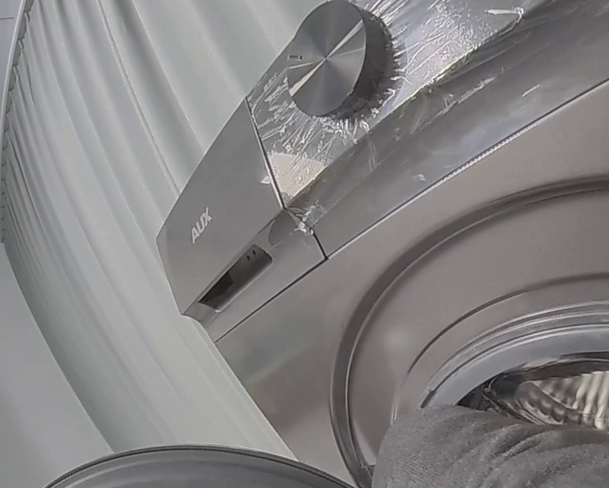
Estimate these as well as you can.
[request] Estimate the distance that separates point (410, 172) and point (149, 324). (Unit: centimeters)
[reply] Around 179.6 centimeters.
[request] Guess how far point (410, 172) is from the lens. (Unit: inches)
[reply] 7.9 inches from the camera.
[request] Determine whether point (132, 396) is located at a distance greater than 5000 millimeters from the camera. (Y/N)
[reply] N
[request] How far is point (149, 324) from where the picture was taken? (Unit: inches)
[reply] 70.4 inches.
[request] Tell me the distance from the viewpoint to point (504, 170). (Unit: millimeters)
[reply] I'd estimate 167 millimeters.
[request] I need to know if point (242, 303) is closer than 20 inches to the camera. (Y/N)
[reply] Y
